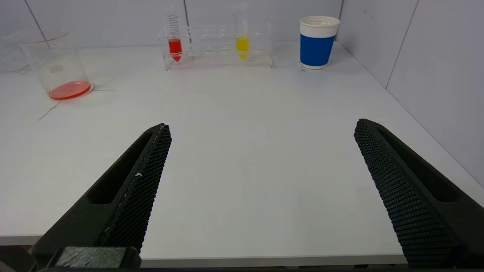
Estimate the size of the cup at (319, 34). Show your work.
Physical span: about 11.0 cm
Edges: (319, 16), (319, 68)
Apparent span = 68 - 16 = 52 px
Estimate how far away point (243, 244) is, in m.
0.222
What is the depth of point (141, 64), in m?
0.571
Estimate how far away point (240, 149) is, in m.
0.327
